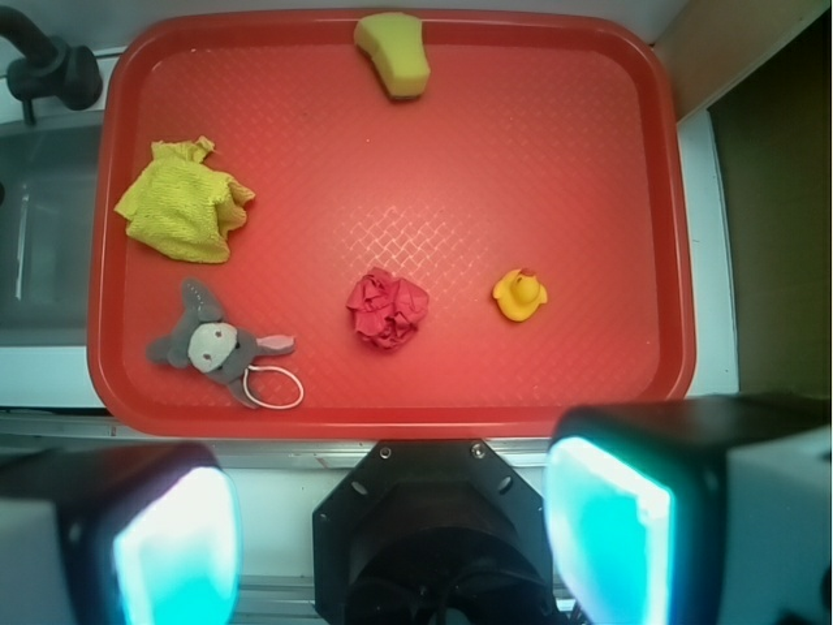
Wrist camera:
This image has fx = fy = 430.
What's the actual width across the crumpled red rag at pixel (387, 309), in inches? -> 1.9 inches or so.
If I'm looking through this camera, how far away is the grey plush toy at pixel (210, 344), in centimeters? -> Close to 25.5 centimeters.
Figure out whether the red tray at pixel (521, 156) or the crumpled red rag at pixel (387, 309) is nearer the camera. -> The nearer one is the crumpled red rag.
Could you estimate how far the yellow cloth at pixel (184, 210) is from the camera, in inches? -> Its depth is about 10.1 inches.
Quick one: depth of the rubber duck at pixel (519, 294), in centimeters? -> Estimated at 28.6 centimeters.
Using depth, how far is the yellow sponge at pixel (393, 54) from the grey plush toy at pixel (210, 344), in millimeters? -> They're about 225 millimeters apart.
